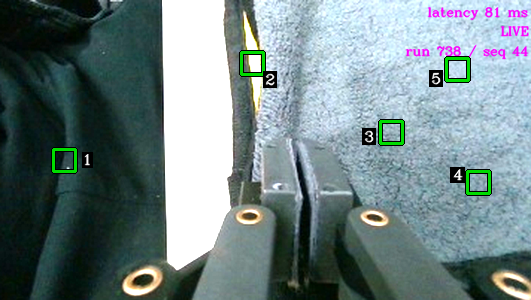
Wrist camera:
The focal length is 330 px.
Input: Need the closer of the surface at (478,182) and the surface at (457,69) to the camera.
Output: The surface at (478,182).
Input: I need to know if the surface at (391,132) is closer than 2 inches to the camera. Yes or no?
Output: No.
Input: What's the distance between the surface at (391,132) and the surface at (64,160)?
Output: ~7 inches.
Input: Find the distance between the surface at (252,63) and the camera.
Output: ~6 inches.
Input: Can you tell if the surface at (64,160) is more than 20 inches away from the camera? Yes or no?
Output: No.
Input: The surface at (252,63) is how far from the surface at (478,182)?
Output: ~4 inches.
